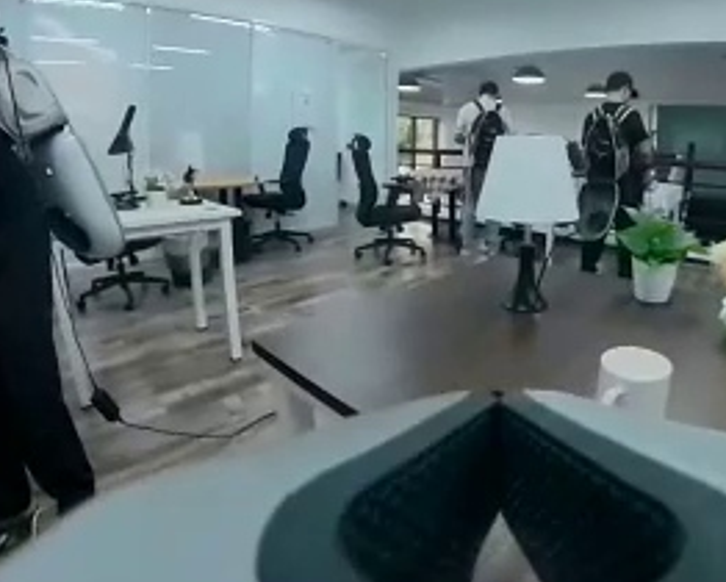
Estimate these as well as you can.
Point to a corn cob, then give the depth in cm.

I can't spot any corn cob.

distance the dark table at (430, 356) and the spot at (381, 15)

about 545 cm

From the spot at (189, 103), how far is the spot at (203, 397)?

about 307 cm

